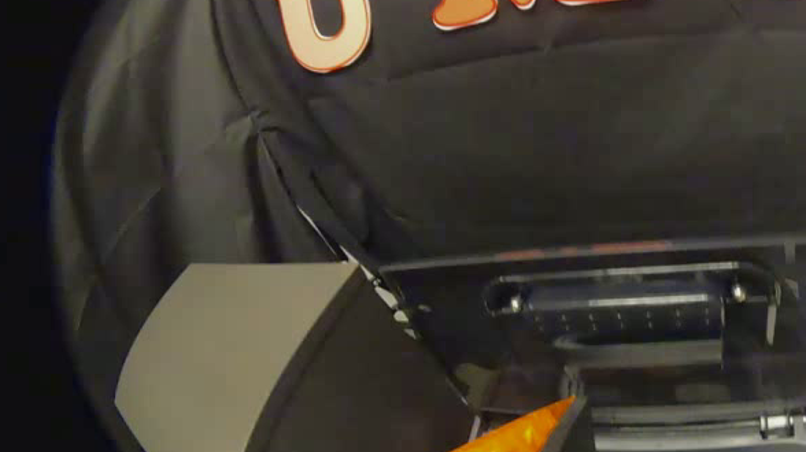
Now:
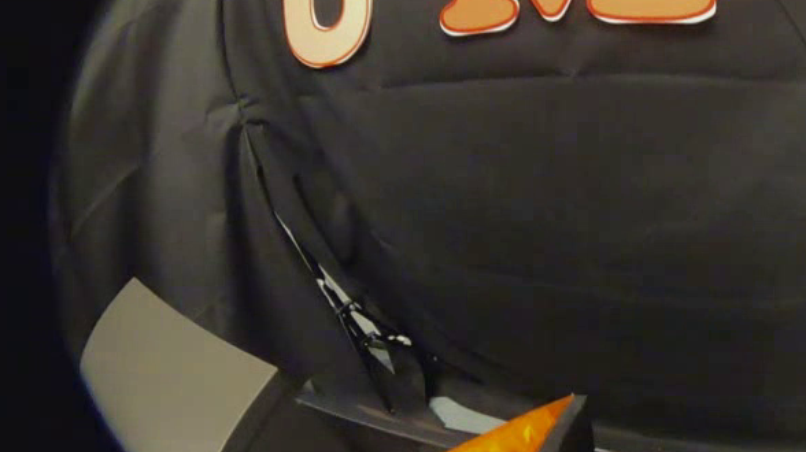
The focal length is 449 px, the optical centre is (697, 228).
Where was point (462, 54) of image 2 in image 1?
[455, 43]
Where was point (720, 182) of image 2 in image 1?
[677, 121]
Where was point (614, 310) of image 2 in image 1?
[608, 244]
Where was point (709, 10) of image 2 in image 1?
out of view
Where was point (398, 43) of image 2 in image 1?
[397, 41]
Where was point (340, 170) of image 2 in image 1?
[354, 157]
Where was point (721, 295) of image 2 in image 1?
[695, 219]
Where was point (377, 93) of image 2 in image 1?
[383, 85]
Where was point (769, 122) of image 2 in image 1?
[709, 68]
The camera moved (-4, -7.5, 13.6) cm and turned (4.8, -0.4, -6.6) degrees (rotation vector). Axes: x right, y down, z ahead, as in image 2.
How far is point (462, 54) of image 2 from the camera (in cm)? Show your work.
Same point in image 1: (455, 43)
Lens distortion: too large to triangulate
Depth ≈ 54.1 cm
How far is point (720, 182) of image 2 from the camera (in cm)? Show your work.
Same point in image 1: (677, 121)
Lens distortion: too large to triangulate
Depth ≈ 62.3 cm
